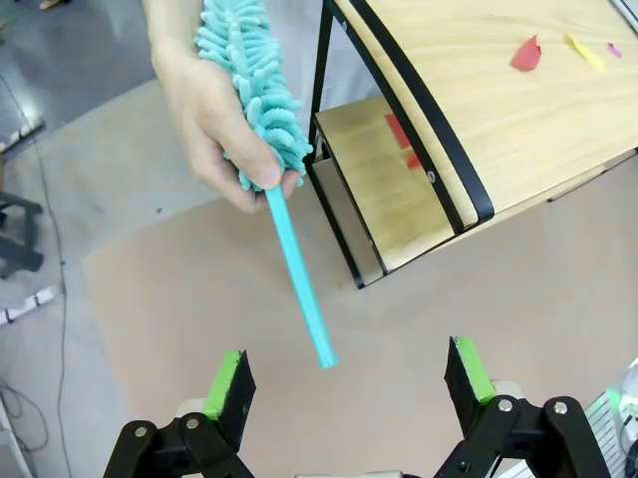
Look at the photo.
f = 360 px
Depth reading at the spot at 215,360? Report lengths in cm.
Answer:
49 centimeters
Which of the two, the spot at 102,25 or the spot at 314,132, is further from the camera?
Answer:
the spot at 102,25
Estimate depth: the spot at 152,445. Report lengths in cm.
Answer:
9 centimeters
Can you see whether the spot at 589,113 or the spot at 606,192 is farther from the camera?
Answer:
the spot at 606,192
Give me the depth of the spot at 48,202. Report lengths in cm.
Answer:
142 centimeters
I'd like to know the distance between the spot at 152,445 and the spot at 589,113. Report lengths in cm.
Answer:
34 centimeters
